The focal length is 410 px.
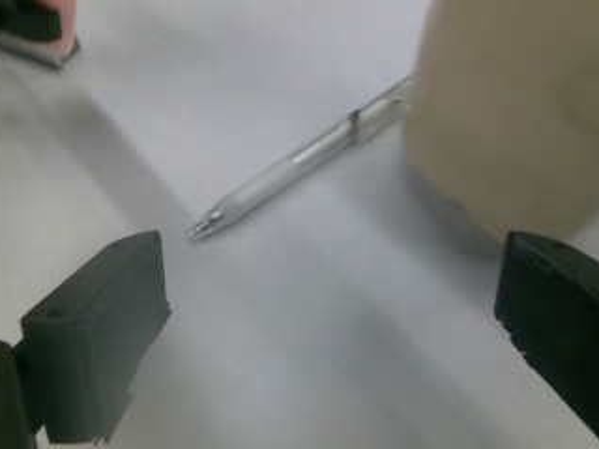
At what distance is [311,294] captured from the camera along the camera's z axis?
15.9 cm

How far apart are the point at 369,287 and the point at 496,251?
5.4 cm

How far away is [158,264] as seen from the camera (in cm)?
9.0

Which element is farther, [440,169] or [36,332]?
[440,169]

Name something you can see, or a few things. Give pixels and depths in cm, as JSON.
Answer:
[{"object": "pen", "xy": [300, 159], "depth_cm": 18.1}, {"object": "beige cup", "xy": [543, 103], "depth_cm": 10.6}]

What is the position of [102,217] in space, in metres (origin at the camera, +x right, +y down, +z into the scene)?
(-0.088, -0.003, 0.180)

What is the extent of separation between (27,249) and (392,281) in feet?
0.510

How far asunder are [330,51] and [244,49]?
0.161 feet

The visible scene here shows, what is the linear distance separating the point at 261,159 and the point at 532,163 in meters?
0.113

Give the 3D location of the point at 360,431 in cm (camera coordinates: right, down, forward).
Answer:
(2.0, 6.9, 13.5)

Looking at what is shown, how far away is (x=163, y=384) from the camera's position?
14.5 cm

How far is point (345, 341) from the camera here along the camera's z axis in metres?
0.150

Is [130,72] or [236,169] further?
[130,72]

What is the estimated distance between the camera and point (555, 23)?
0.306 feet

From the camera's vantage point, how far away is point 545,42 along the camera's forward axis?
0.319 feet

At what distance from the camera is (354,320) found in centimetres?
15.3

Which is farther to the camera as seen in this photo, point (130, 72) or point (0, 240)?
point (130, 72)

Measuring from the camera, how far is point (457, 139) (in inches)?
5.58
